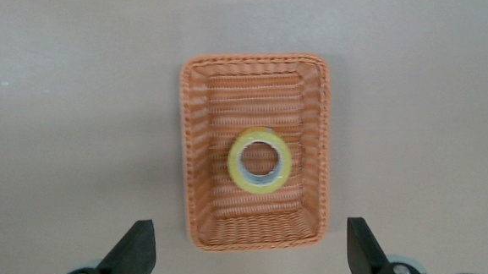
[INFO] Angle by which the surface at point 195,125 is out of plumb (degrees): 24
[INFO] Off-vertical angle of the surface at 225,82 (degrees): 86
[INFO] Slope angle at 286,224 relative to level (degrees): 69
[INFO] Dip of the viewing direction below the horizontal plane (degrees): 77
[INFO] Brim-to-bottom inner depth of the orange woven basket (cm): 6.6
